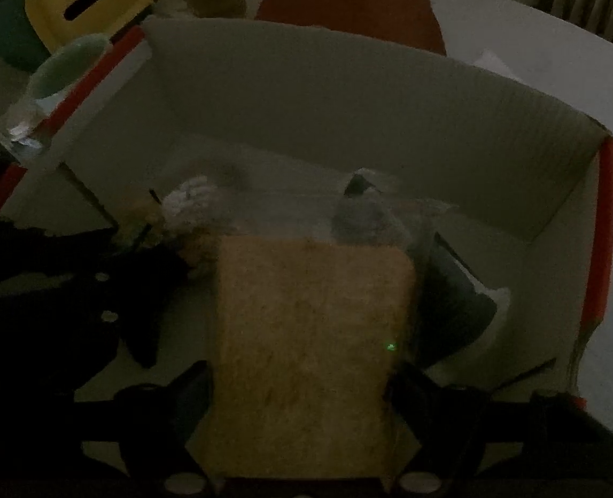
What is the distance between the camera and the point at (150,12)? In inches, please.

15.1 in.

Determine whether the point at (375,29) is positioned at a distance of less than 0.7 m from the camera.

Yes.

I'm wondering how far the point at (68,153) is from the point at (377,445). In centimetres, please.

20.6 cm.

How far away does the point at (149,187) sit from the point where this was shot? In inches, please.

10.2 in.

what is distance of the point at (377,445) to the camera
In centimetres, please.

11.1 cm.

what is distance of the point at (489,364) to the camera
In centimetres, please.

18.8 cm.

